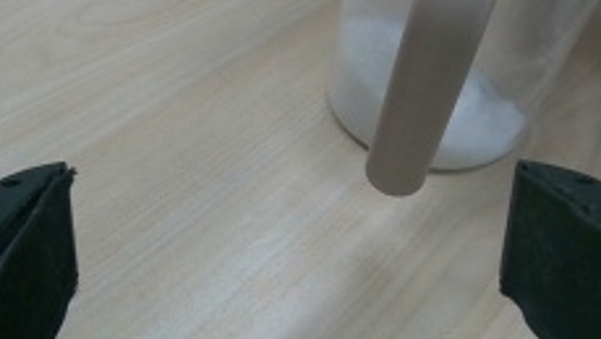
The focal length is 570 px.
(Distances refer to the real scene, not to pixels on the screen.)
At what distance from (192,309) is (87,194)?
5.7 cm

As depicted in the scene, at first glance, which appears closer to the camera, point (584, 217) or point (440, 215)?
point (584, 217)

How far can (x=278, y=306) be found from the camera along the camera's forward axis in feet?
0.555

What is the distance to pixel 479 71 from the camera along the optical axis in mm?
179

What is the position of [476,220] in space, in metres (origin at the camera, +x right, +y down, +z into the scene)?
(0.059, 0.017, 0.200)

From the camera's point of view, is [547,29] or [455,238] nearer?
[547,29]

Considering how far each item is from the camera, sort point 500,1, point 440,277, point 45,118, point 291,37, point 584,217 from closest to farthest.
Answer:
point 584,217 < point 500,1 < point 440,277 < point 45,118 < point 291,37

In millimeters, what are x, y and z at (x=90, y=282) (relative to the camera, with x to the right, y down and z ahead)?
(-63, 34, 165)

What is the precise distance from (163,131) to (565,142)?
156 mm

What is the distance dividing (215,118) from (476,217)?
0.101m

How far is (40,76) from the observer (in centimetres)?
22.3

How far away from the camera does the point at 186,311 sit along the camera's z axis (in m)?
0.164

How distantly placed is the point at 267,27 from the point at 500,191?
0.126 metres

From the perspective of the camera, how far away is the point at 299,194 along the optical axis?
0.652ft

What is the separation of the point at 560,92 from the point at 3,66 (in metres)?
0.237

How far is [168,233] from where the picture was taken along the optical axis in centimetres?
18.1

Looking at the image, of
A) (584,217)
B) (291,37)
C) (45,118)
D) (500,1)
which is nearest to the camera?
(584,217)

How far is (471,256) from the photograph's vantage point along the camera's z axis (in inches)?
7.45

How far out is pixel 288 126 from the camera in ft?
0.725

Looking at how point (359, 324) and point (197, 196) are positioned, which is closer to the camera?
point (359, 324)

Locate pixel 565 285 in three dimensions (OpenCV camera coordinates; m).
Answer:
(0.037, 0.016, 0.085)

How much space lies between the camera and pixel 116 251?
0.570 ft
